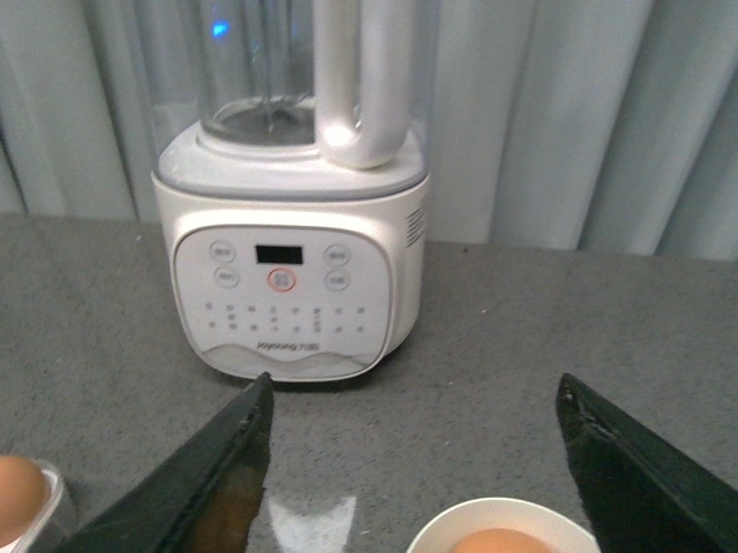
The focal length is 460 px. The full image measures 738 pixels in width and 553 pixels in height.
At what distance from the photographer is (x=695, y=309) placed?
1.582 feet

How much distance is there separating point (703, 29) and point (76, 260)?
73.3 cm

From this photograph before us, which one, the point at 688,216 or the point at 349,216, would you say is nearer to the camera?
the point at 349,216

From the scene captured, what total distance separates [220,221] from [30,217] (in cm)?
52.0

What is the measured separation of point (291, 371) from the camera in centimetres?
34.5

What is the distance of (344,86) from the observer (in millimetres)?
270

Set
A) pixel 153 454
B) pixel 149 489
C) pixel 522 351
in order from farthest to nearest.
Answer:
pixel 522 351, pixel 153 454, pixel 149 489

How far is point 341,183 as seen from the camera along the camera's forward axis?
282 mm

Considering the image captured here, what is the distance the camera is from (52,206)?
0.60 metres

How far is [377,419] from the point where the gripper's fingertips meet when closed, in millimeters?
263

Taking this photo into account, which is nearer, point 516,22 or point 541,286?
point 516,22

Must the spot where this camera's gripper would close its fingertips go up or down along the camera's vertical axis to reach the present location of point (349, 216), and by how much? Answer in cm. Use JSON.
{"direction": "up", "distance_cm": 6.3}

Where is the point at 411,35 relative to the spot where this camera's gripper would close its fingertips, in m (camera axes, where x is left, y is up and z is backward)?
(-0.015, 0.157, -0.148)

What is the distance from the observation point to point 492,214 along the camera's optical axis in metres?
0.59

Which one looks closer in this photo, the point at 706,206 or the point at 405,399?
the point at 405,399

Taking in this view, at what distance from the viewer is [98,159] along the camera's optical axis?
542mm

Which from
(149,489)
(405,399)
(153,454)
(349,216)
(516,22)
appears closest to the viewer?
(149,489)

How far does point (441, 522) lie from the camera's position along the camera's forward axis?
0.23 m

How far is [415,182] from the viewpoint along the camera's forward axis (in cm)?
30.0

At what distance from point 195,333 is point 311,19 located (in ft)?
0.72

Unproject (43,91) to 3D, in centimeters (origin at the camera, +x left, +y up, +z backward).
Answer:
(35.4, 20.7, -49.2)

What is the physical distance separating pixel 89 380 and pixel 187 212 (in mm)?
196

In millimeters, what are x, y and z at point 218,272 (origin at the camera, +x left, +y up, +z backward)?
(98, 7, -298)

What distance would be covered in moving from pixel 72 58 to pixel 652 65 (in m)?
0.62

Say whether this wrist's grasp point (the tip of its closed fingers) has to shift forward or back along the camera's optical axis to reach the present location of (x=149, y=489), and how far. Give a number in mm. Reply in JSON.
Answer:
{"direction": "back", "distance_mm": 34}

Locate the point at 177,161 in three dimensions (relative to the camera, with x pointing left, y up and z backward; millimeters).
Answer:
(132, 83, -313)

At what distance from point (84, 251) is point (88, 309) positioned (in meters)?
0.14
